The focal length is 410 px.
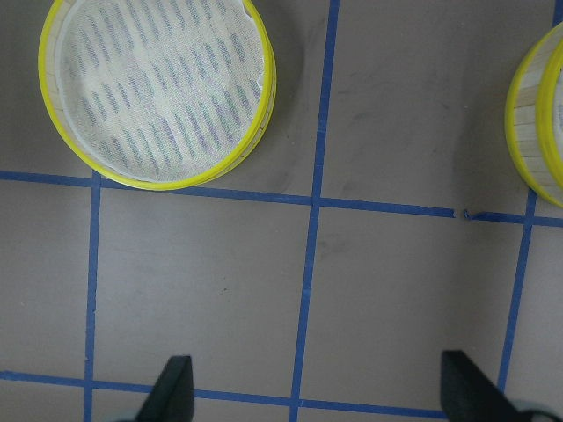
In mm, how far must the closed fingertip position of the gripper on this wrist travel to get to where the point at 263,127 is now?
301

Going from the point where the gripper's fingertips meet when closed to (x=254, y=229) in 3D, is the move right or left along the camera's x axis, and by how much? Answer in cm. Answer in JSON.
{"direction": "left", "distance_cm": 4.7}

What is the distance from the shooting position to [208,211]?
1.488ft

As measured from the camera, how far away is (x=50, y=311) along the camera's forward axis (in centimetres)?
47.0

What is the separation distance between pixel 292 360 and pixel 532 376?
0.281 metres

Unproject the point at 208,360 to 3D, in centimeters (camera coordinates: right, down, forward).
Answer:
(-9.2, 17.7, 47.4)

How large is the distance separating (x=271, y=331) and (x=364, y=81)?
0.299 metres

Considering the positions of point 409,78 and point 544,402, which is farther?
point 544,402

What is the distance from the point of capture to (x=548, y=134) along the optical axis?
377mm

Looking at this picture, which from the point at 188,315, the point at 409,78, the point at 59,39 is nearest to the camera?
the point at 59,39

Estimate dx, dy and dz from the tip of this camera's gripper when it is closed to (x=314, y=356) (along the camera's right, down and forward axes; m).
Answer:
(0.021, 0.112, 0.312)

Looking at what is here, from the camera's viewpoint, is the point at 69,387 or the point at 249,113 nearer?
the point at 249,113

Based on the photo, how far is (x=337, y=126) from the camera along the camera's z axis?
17.37 inches

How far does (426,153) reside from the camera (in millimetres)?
444

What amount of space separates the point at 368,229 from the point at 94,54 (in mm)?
338

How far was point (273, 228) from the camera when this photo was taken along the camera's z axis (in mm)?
455

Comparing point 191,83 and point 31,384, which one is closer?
point 191,83

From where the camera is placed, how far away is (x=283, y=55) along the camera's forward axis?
1.419ft

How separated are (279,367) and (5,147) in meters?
0.395

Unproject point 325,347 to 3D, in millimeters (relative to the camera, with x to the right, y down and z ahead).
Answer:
(44, 161, 471)

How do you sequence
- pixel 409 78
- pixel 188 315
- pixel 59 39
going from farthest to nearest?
pixel 188 315
pixel 409 78
pixel 59 39

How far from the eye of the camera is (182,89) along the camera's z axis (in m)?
0.414

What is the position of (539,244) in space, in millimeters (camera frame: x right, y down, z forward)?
(283, 41, 454)

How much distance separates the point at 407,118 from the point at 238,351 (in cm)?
32.5

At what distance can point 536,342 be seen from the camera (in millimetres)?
467

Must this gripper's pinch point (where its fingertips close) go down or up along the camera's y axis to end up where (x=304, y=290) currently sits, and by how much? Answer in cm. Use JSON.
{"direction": "down", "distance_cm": 3.4}

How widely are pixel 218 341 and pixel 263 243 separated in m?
0.128
